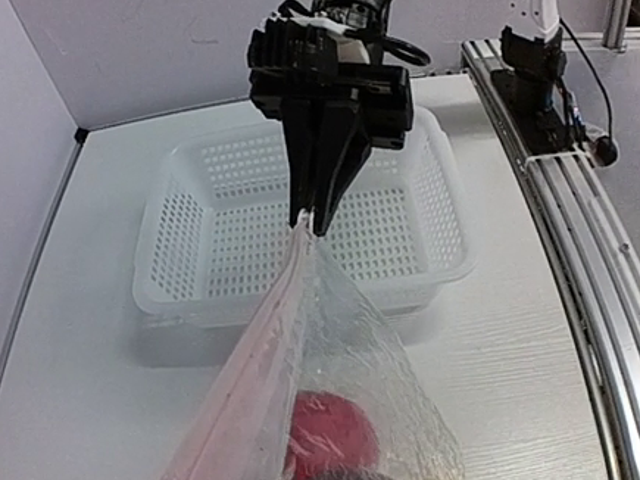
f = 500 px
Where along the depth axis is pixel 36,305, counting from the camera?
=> Approximately 62.4 centimetres.
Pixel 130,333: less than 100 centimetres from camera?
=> Yes.
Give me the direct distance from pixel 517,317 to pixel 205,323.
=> Approximately 35.2 centimetres.
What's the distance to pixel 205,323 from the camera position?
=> Approximately 55.5 centimetres.
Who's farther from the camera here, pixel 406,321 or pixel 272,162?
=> Pixel 272,162.
